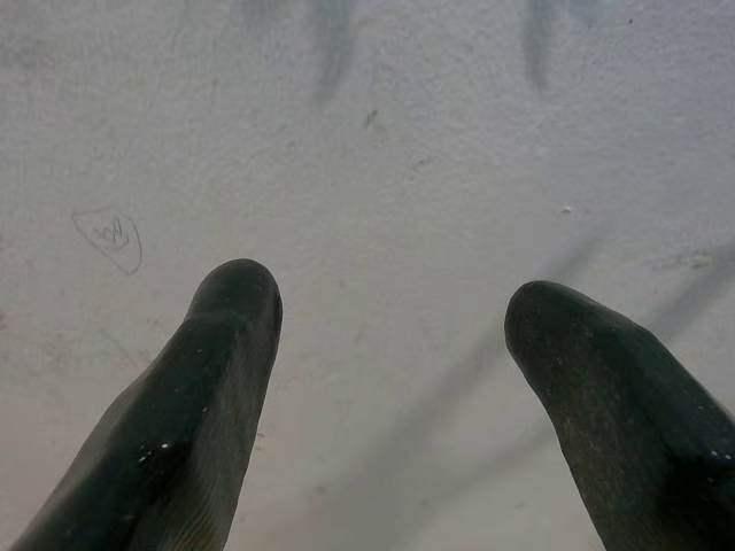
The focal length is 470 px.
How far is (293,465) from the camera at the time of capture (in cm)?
37.8

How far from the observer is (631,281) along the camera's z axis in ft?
0.890

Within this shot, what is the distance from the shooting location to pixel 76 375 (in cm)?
30.8

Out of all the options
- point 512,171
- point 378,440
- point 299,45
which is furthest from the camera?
point 378,440

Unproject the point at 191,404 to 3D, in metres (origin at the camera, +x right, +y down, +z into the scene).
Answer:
(-0.023, 0.016, 0.061)

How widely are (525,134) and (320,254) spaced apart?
0.118m

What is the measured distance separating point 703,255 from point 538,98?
0.142 m

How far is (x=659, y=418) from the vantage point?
6.1cm

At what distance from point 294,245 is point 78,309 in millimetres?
137

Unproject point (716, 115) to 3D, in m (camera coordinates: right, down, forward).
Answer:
(0.157, -0.074, 0.211)

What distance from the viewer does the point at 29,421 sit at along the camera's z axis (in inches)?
13.27

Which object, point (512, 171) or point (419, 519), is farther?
point (419, 519)

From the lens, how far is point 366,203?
0.773 ft

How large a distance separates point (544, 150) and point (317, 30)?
0.116 metres

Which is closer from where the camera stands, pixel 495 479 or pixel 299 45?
pixel 299 45

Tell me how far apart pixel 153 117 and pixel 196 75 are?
0.095ft

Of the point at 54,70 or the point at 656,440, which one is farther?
the point at 54,70

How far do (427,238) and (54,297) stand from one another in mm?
214

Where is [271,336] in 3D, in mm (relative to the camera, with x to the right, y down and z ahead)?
(-20, 12, 98)

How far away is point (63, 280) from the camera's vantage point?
0.856 ft

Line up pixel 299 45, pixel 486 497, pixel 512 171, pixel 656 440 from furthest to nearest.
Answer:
pixel 486 497
pixel 512 171
pixel 299 45
pixel 656 440

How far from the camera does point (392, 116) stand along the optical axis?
0.686ft

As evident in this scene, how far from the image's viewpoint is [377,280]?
0.870 feet
